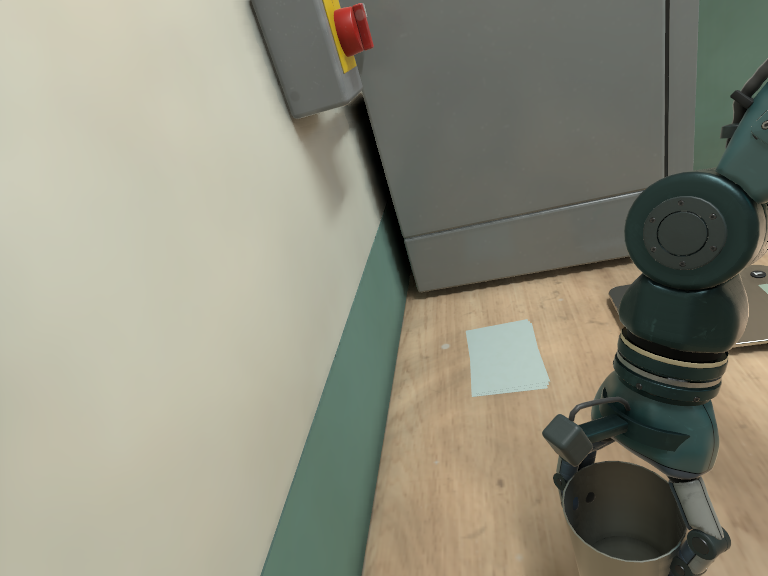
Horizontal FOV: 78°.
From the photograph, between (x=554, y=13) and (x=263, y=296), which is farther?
(x=554, y=13)

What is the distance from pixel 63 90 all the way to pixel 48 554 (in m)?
0.209

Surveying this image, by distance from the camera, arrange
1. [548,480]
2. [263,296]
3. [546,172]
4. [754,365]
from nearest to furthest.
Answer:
[263,296], [548,480], [754,365], [546,172]

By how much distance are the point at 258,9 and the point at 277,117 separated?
0.101 m

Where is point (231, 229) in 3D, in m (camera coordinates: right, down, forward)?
(-0.116, -0.044, 0.361)

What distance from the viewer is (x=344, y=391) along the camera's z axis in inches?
20.64

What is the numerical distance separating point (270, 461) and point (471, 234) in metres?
0.568

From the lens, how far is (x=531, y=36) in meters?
0.660

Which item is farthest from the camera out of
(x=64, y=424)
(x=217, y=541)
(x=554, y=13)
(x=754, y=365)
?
(x=554, y=13)

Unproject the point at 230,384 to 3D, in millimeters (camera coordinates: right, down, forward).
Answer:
(-105, 66, 325)

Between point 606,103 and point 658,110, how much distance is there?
0.245 feet

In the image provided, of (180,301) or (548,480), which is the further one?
(548,480)

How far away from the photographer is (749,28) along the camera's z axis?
2.310 m

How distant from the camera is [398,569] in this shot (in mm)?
473

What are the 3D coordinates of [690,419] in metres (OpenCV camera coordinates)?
(0.182, 0.078, 0.282)

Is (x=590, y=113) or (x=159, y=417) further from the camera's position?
(x=590, y=113)

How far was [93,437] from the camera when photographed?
0.216 meters

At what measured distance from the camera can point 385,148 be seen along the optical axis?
76.5 centimetres

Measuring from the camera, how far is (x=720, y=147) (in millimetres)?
2597

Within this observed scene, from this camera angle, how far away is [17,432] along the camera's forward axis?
0.606 ft

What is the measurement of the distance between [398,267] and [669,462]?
657mm

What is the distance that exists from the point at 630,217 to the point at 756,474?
0.361 meters

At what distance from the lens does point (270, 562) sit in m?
0.331
